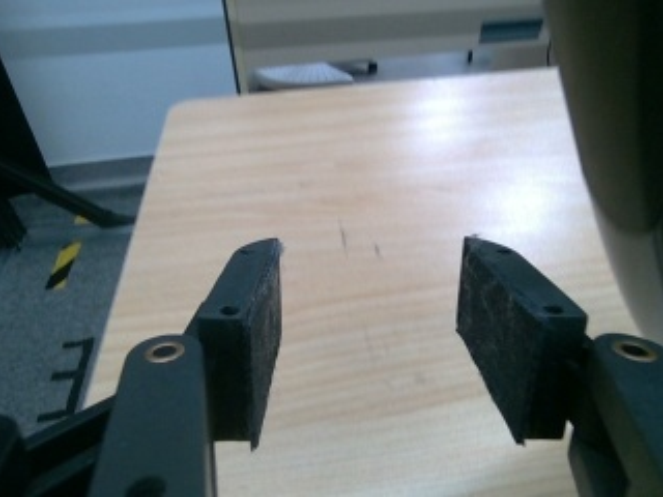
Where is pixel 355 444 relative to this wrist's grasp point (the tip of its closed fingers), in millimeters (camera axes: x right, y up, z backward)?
(2, -81, -88)

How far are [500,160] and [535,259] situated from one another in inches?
5.08

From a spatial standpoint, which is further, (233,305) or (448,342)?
(448,342)

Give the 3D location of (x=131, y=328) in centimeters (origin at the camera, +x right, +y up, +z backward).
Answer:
(-11.5, -4.6, -25.7)

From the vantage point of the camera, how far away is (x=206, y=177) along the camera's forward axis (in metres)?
0.383

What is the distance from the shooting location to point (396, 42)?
4.951 ft

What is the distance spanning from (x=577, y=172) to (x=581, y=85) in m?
0.322

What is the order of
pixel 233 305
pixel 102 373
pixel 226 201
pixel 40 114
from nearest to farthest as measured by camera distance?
pixel 233 305, pixel 102 373, pixel 226 201, pixel 40 114

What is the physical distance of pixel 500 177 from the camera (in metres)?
0.370

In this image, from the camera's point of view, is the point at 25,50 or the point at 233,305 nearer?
the point at 233,305

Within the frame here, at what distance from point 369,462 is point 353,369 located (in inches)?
1.91

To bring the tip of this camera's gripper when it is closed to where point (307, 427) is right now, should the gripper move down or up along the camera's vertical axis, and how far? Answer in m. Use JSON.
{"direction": "down", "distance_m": 0.076}

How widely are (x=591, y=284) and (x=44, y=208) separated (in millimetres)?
1563

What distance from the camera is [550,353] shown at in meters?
0.073

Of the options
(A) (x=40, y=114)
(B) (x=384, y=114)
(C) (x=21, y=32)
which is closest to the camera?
(B) (x=384, y=114)

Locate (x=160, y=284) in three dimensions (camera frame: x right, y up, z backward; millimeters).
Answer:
(-108, -23, -284)

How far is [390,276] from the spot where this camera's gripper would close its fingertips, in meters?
0.174

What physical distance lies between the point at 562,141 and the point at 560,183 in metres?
0.077

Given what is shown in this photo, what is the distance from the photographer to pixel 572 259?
29.1 centimetres

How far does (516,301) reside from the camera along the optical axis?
0.079 meters

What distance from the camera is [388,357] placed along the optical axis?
23.7cm

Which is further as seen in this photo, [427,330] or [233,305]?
[427,330]

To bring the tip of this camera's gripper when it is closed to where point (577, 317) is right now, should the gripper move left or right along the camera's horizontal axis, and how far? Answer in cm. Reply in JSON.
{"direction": "right", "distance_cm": 3.1}

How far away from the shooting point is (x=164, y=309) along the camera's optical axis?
0.268m

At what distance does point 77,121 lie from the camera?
4.482ft

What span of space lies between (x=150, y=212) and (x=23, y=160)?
113.1cm

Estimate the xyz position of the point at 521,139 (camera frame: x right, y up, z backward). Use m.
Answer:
(0.176, 0.101, -0.419)
